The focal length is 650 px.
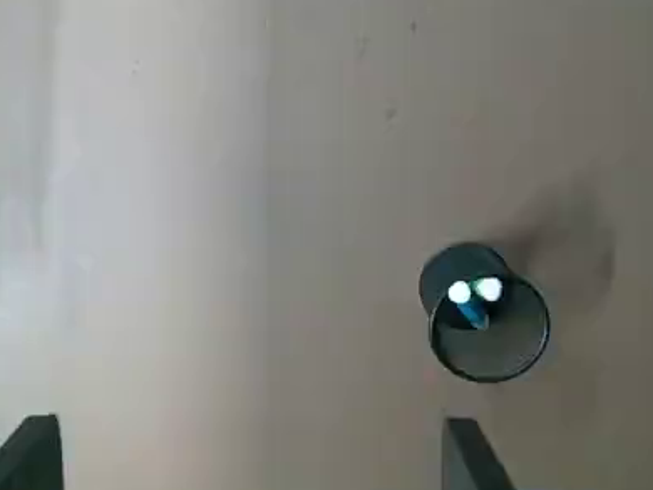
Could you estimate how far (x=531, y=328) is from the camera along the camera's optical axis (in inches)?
20.96

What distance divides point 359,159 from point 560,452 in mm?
339

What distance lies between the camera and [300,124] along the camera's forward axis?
556 millimetres

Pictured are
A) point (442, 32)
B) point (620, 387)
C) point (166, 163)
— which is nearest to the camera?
point (442, 32)

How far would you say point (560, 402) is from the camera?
0.623m

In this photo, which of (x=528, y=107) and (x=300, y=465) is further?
(x=300, y=465)

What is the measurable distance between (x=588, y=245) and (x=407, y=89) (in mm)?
210

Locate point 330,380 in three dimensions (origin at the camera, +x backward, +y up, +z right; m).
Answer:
(-0.621, -0.126, 0.003)

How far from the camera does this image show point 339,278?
0.594 m

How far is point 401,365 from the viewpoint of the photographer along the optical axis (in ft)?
2.020

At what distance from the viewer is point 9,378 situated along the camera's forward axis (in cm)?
63.0

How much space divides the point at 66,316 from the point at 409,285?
0.324m

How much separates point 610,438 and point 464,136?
320 millimetres

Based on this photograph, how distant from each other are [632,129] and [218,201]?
1.180 ft

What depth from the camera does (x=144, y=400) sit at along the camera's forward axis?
24.88 inches

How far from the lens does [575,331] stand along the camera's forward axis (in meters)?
0.603

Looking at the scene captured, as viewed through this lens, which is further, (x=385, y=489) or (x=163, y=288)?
(x=385, y=489)

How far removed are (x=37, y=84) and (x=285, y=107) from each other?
222mm

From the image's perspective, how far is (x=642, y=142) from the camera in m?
0.555

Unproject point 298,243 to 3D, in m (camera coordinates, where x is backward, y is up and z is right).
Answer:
(-0.585, 0.002, -0.026)

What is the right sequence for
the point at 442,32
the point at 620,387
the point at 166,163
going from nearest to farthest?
the point at 442,32 < the point at 166,163 < the point at 620,387

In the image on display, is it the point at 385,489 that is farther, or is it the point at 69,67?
the point at 385,489

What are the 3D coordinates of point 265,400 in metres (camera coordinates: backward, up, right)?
(-0.629, -0.148, -0.059)
